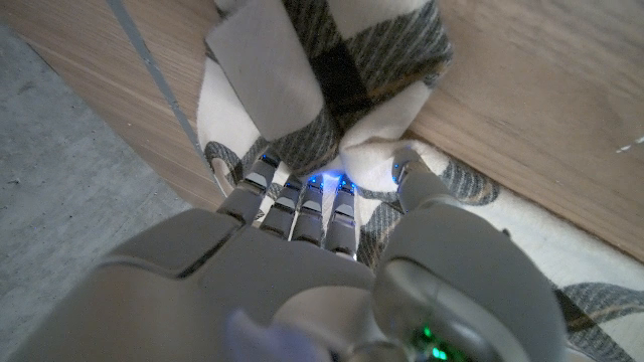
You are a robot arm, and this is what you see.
Taking depth into account, pixel 203,60 and pixel 531,146 are 9 inches apart.
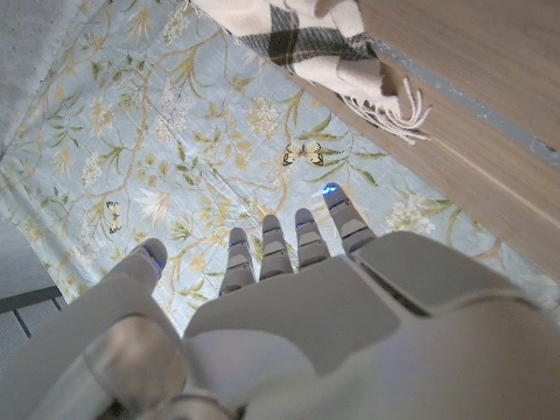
Taking depth into account, pixel 413,174 and pixel 399,225 are 4 inches apart.
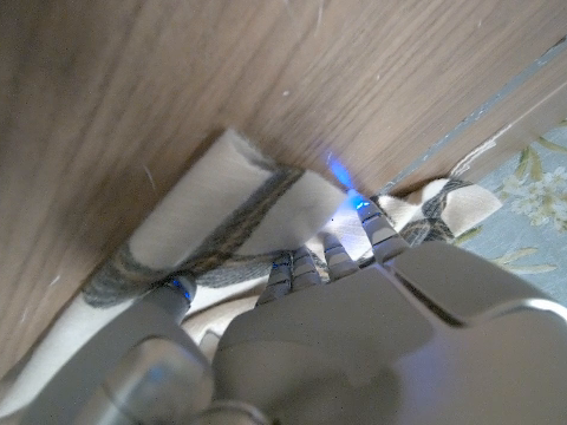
Taking depth into account, pixel 229,34 and pixel 5,188 are 3 inches apart.
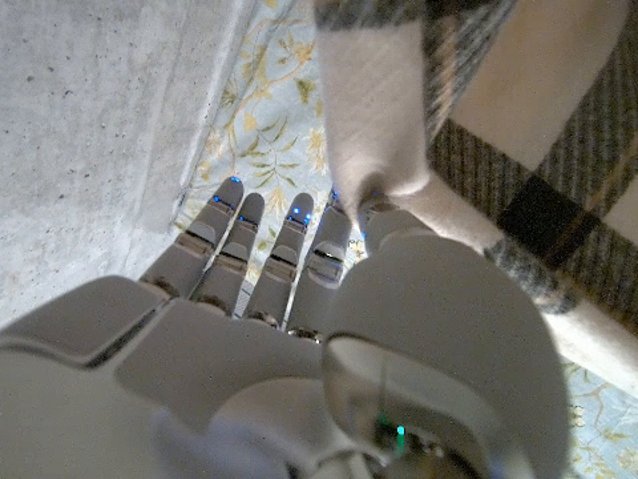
Taking depth into account, pixel 47,52 and pixel 286,164 are 20 inches apart.
